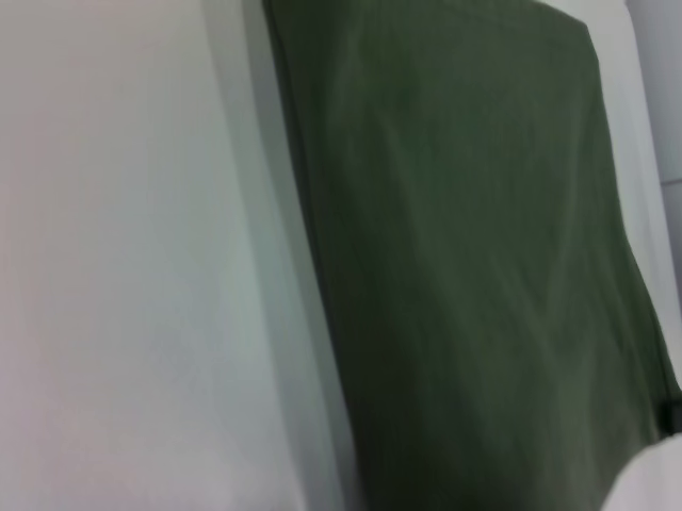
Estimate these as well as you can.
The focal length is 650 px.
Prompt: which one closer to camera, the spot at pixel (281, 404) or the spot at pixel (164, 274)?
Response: The spot at pixel (164, 274).

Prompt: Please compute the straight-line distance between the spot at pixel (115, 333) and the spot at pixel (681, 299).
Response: ~71.6 cm.

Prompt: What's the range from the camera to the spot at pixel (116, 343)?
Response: ~14.1 cm.

